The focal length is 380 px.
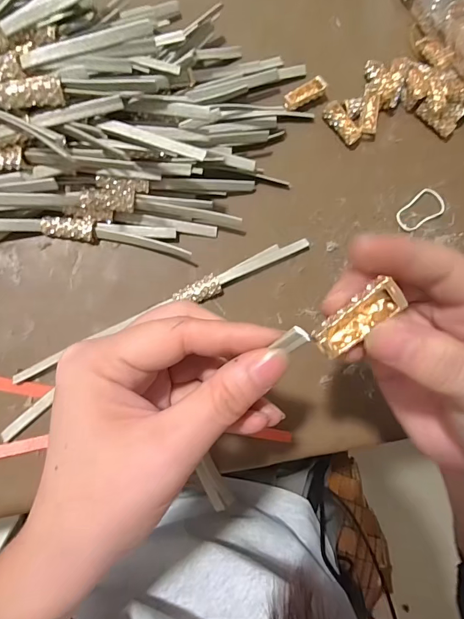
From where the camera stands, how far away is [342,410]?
290 mm

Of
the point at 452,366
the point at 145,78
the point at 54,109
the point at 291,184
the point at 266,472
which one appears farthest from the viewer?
the point at 266,472

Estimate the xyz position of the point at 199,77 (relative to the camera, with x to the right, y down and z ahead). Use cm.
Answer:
(-2.5, -17.7, 28.9)

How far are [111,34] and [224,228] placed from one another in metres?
0.136

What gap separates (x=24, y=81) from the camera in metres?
0.214

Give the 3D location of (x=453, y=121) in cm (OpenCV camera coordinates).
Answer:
(18.9, -16.0, 32.1)

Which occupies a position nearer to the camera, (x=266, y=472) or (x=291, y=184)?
(x=291, y=184)

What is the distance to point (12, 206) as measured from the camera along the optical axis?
0.257m

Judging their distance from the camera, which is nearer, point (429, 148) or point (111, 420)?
point (111, 420)

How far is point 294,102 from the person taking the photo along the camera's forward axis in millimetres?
305

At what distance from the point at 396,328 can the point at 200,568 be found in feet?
0.918

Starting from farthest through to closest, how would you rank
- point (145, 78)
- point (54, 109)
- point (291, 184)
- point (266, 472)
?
point (266, 472) → point (291, 184) → point (145, 78) → point (54, 109)

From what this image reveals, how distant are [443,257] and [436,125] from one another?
240 mm

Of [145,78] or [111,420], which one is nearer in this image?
[111,420]

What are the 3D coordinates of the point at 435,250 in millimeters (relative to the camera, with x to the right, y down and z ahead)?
(79, -23, 146)

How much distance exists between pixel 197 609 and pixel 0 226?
31.7cm

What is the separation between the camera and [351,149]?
1.031 ft

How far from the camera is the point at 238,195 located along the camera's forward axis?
0.972 feet

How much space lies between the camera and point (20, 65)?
212 mm

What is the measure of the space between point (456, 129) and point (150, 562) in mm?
457

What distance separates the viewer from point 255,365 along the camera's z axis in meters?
0.152

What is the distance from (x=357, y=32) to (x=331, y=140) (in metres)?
0.105

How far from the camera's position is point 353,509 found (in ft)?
1.885
